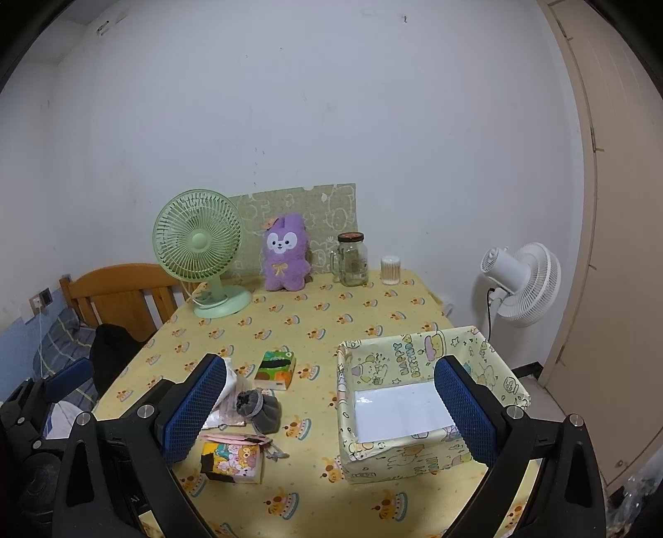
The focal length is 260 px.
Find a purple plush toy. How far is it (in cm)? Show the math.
Location: (286, 266)
Opposite edges: (286, 214), (286, 289)
Apparent span = 289 - 214 = 75 px
Actual span: about 22.1 cm
Distance from the camera = focal length * actual span / apparent span = 260 * 22.1 / 75 = 76.6 cm
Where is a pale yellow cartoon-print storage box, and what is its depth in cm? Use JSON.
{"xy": [390, 361], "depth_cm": 32.5}
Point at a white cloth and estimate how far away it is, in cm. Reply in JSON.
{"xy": [224, 411], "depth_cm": 30.6}
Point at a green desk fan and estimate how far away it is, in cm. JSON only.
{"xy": [197, 236], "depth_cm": 48.5}
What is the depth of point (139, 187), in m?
0.68
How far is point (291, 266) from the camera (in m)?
0.70
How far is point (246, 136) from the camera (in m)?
0.65
